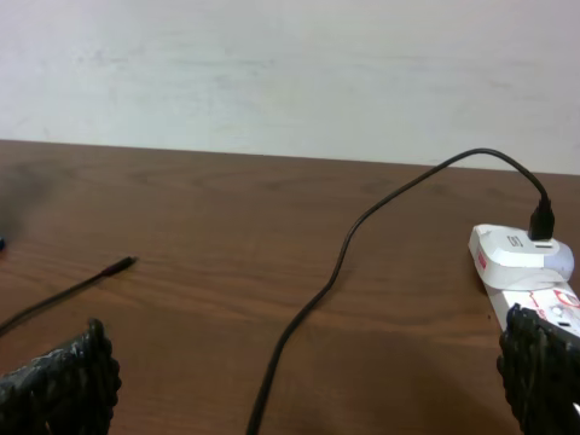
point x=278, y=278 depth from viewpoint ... 37.1 cm
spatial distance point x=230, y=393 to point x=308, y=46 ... 45.0 cm
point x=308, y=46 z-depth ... 53.7 cm
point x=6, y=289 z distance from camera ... 36.7 cm
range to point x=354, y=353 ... 29.5 cm
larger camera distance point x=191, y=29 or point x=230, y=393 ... Point x=191, y=29
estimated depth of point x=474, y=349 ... 29.3 cm
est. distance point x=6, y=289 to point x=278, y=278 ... 25.3 cm
